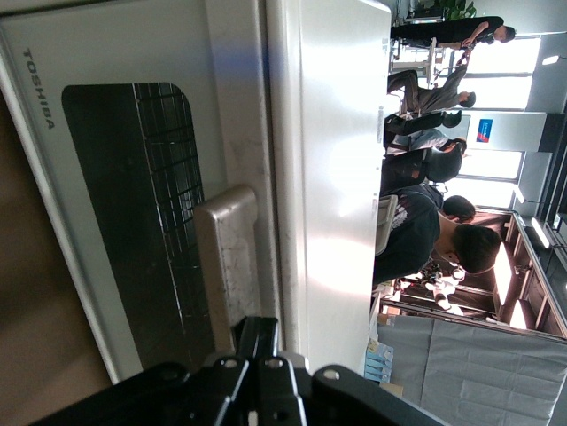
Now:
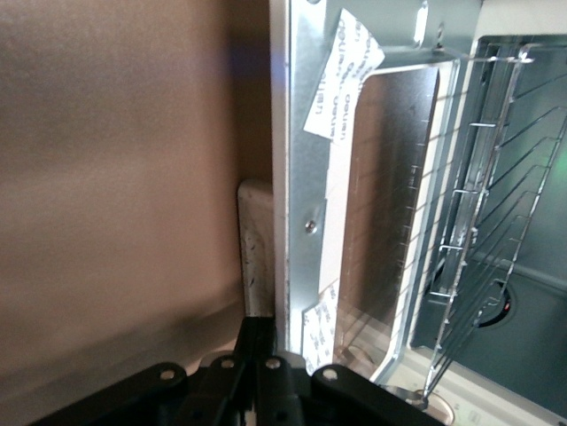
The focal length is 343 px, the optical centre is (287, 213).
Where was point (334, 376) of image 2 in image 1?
on the gripper
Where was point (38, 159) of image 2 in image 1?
out of view
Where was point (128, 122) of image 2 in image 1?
out of view
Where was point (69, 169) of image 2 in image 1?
out of view
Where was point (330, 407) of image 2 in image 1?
on the gripper
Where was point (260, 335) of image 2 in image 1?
on the gripper
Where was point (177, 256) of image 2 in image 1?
out of view
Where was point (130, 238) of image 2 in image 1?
out of view
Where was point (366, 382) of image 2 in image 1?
on the gripper
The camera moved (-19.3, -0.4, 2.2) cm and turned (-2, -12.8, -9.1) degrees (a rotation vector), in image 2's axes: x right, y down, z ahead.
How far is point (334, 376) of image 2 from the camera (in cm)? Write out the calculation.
Match in image 1: it moves with the camera, so can't triangulate
Depth by eye ~ 10.1 cm
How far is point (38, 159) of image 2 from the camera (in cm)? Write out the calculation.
Match in image 1: out of view, so can't triangulate
Depth by eye ~ 8.2 cm
